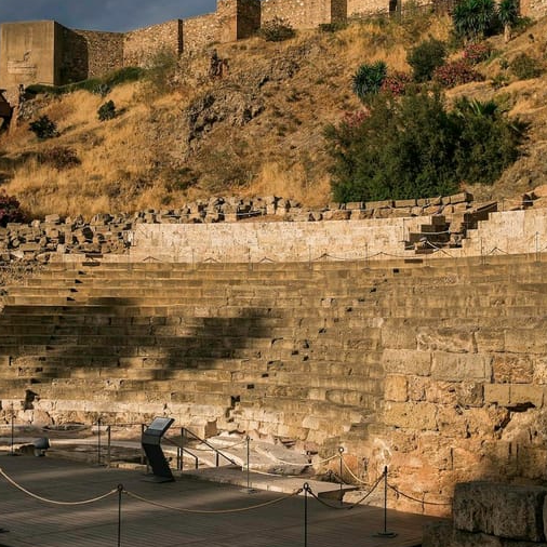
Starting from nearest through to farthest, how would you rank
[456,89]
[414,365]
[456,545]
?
[456,545] → [414,365] → [456,89]

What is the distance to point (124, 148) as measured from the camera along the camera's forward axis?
3374 centimetres

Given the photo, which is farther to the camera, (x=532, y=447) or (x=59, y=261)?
(x=59, y=261)

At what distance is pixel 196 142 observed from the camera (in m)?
33.3

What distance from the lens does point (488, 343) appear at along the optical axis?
8066 mm

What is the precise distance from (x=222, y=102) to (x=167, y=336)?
19.8 m

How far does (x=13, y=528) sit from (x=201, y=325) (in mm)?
8635

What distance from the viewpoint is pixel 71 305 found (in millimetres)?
18381

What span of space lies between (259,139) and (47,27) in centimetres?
1653

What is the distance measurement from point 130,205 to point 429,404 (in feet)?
69.2

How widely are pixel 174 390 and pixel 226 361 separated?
92 cm

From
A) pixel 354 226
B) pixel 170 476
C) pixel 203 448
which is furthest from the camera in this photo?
pixel 354 226

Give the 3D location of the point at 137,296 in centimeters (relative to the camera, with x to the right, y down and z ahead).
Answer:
(-261, 45, 1834)

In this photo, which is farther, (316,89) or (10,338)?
(316,89)

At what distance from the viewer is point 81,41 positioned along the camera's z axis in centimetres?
4488

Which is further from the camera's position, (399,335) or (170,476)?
(170,476)

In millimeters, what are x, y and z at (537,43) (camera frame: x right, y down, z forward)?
(8360, -7267, 30214)

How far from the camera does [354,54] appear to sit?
3624cm

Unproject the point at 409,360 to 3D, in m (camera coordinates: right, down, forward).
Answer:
(1.21, 0.78, 8.52)

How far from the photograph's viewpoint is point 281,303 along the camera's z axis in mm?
16678

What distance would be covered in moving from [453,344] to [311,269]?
403 inches

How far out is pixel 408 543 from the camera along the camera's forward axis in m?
7.48

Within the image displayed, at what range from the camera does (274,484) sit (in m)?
9.82
